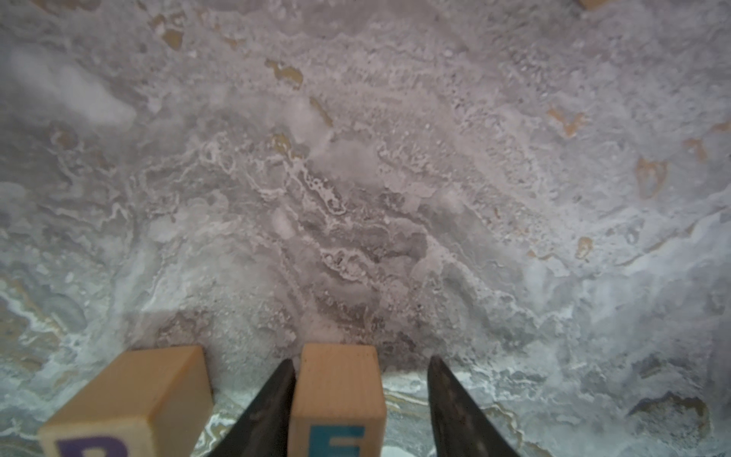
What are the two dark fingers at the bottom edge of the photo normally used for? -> Gripping and picking up objects
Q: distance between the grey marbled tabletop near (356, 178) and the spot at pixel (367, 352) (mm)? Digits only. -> 63
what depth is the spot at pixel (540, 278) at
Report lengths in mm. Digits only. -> 105
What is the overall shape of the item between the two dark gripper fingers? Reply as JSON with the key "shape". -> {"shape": "rectangular block"}
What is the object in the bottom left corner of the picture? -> It is a tan block with a purple marking on its front.
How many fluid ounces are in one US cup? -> There are 8 US fluid ounces in one US cup.
